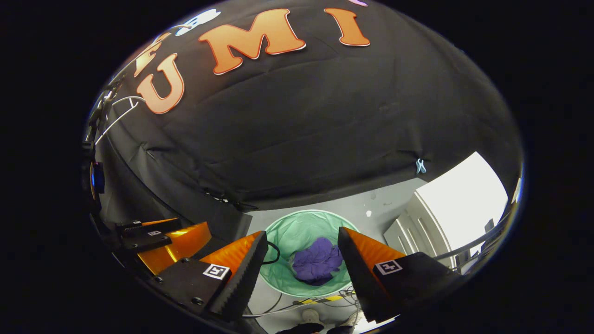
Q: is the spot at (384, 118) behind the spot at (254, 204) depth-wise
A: No
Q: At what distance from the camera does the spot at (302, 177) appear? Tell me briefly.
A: About 90.2 cm.
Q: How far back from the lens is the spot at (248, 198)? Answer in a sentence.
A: That's 105.4 cm.
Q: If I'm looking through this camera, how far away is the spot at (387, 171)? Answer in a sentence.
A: Its depth is about 90.9 cm.
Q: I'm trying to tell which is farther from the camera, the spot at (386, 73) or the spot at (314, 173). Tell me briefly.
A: The spot at (314, 173), I'd say.
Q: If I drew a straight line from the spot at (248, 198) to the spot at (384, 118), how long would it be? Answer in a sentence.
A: My estimate is 106.5 cm.
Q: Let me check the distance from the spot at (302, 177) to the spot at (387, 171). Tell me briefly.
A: 60.1 cm
